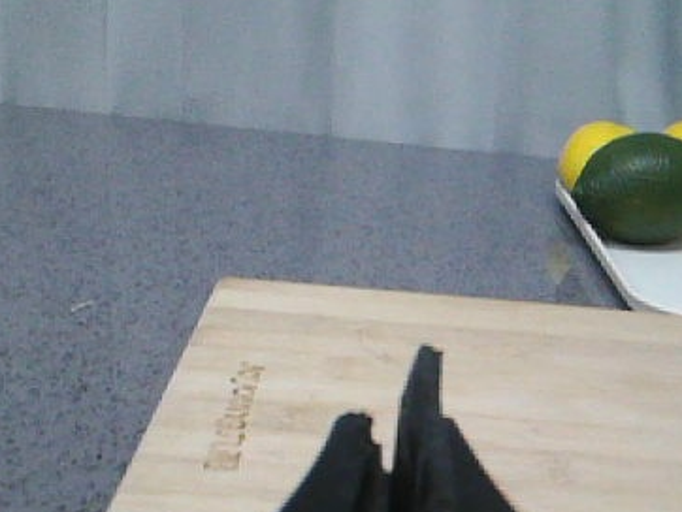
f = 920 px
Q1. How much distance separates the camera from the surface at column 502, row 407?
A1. It's 31.6 cm away.

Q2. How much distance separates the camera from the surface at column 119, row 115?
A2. It's 79.0 cm away.

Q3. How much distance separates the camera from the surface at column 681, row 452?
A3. It's 29.6 cm away.

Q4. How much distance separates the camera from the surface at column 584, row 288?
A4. It's 48.3 cm away.

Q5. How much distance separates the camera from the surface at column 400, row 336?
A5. It's 36.8 cm away.

